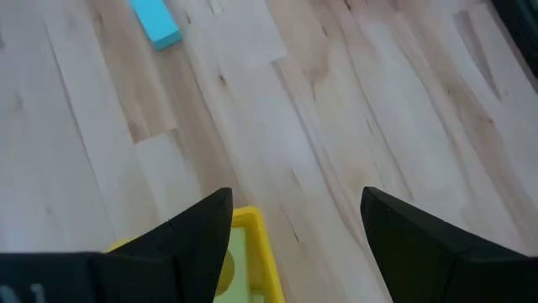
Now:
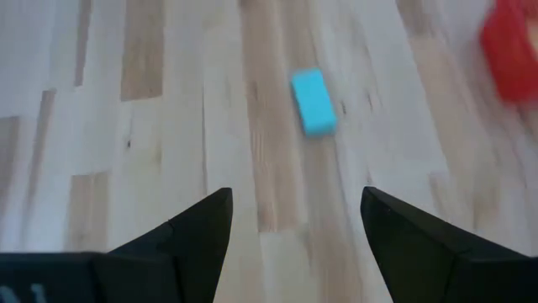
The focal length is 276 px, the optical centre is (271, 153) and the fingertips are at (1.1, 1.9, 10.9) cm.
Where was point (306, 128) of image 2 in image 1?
[154, 43]
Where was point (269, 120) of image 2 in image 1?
[120, 44]
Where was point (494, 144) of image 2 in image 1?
[322, 24]
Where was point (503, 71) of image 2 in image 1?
out of view
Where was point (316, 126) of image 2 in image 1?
[161, 38]
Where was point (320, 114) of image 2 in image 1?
[164, 28]
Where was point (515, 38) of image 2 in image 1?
out of view
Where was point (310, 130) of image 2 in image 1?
[158, 45]
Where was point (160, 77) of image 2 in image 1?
out of view
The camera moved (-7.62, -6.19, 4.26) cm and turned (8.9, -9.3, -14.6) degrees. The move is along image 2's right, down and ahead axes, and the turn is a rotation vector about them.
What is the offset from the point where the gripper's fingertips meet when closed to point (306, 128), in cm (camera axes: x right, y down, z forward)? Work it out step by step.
In image 1: (154, 43)
Lens distortion: small
With the camera's turn undone = (154, 43) rotated by (-8.9, 9.3, 14.6) degrees = (231, 76)
Parallax in x = 231 - 306 = -75 px
Pixels from centre = 231 - 271 = -40 px
Depth = (focal length * move right - pixels from centre * move ahead) / parallax = (276 * (-7.62) - (-40) * 4.26) / (-75) = (-2103.12 - (-170.4)) / (-75) = -1932.72 / (-75) = 25.8 cm
Right of the camera = (x - centre x) * depth / focal length = (306 - 271) * 25.8 / 276 = 3.3 cm
Down from the camera = (y - centre y) * depth / focal length = (128 - 153) * 25.8 / 276 = -2.3 cm
From the fingertips = (right, down, depth) - fingertips = (3.3, -2.3, 25.8) - (1.1, 1.9, 10.9) = (2.2, -4.2, 14.9) cm
If I closed now, would that point be between the fingertips? no
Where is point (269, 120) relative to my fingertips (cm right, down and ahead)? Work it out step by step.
In image 1: (120, 44)
Lens distortion: small
With the camera's turn undone = (120, 44) rotated by (-8.9, 9.3, 14.6) degrees = (203, 71)
Parallax in x = 203 - 269 = -66 px
Pixels from centre = 203 - 271 = -68 px
Depth = (focal length * move right - pixels from centre * move ahead) / parallax = (276 * (-7.62) - (-68) * 4.26) / (-66) = (-2103.12 - (-289.68)) / (-66) = -1813.44 / (-66) = 27.5 cm
Right of the camera = (x - centre x) * depth / focal length = (269 - 271) * 27.5 / 276 = -0.2 cm
Down from the camera = (y - centre y) * depth / focal length = (120 - 153) * 27.5 / 276 = -3.3 cm
From the fingertips = (right, down, depth) - fingertips = (-0.2, -3.3, 27.5) - (1.1, 1.9, 10.9) = (-1.3, -5.2, 16.6) cm
If I closed now, would that point be between the fingertips? no
